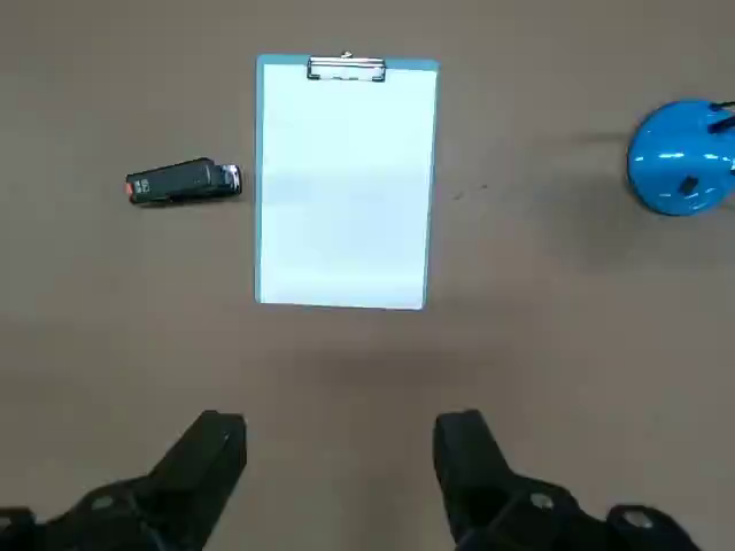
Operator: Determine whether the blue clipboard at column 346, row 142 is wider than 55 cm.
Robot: no
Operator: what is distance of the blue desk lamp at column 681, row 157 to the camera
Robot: approx. 52.3 cm
